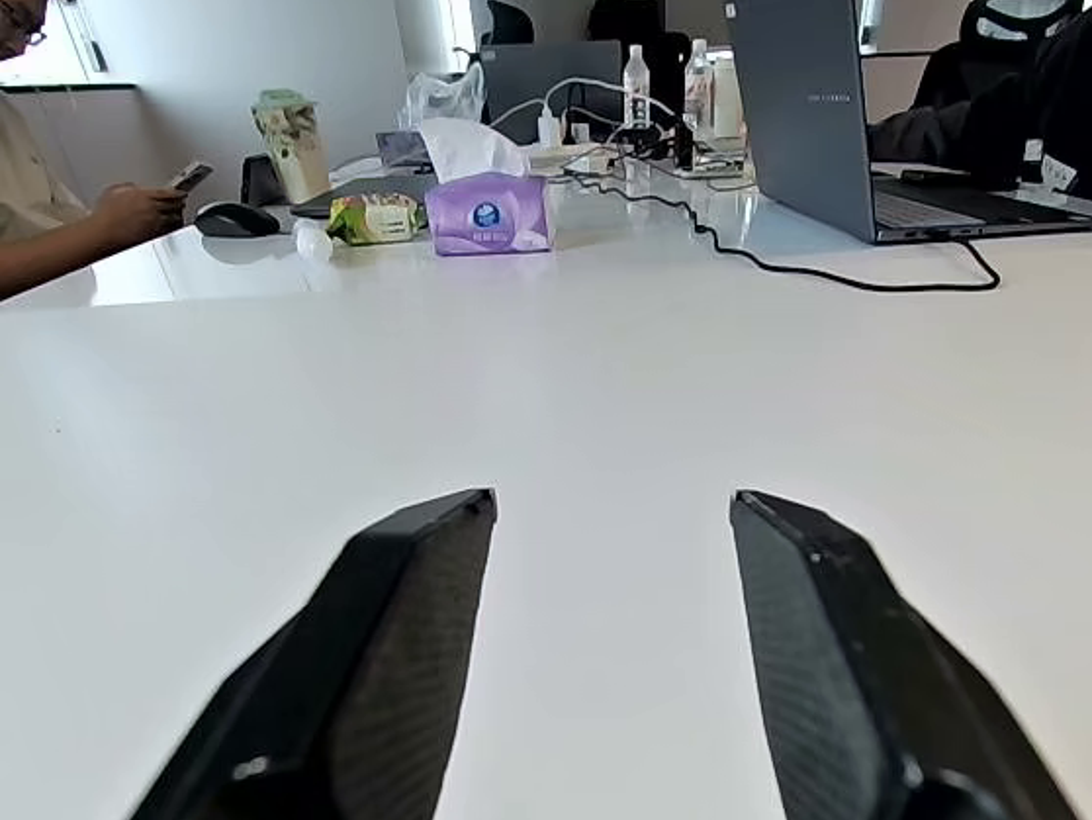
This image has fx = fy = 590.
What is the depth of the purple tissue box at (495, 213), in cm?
58.0
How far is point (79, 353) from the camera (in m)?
0.433
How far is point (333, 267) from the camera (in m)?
0.609
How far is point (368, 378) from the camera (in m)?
0.373
